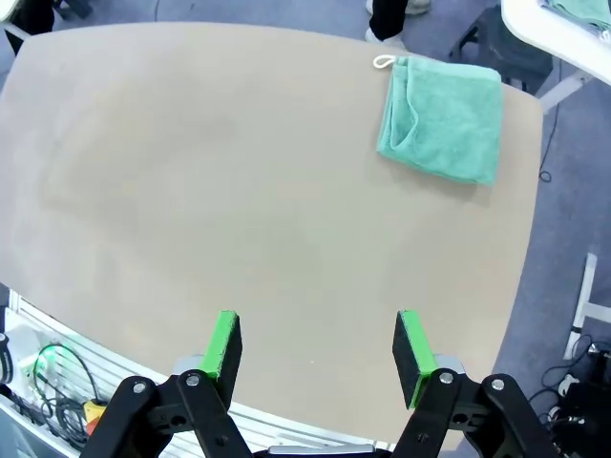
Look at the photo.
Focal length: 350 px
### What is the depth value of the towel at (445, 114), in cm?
approx. 45 cm

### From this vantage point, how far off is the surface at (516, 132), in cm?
approx. 46 cm

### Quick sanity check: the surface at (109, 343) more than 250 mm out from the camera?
yes

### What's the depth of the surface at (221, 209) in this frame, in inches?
approx. 20 in

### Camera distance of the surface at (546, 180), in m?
approx. 1.29 m

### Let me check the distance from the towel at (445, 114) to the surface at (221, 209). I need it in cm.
approx. 36 cm

